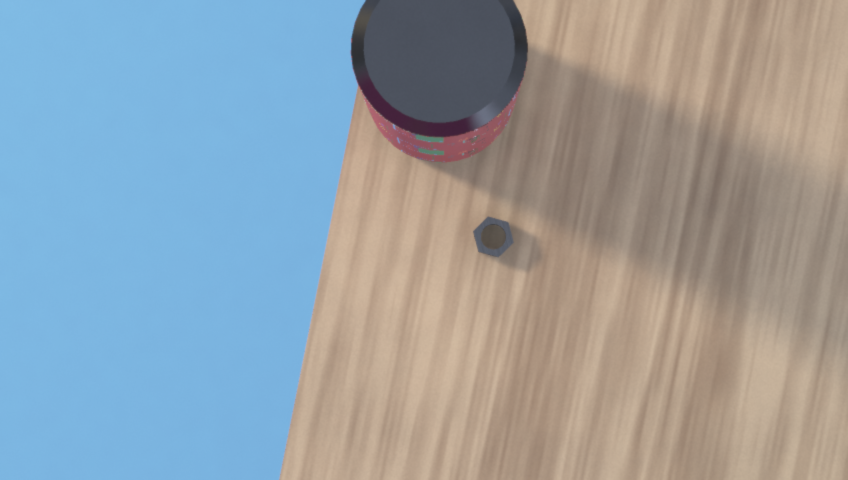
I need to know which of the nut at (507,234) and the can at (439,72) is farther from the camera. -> nut
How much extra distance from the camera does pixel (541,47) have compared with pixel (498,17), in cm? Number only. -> 13.4
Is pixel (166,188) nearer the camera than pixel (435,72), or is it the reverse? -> pixel (435,72)
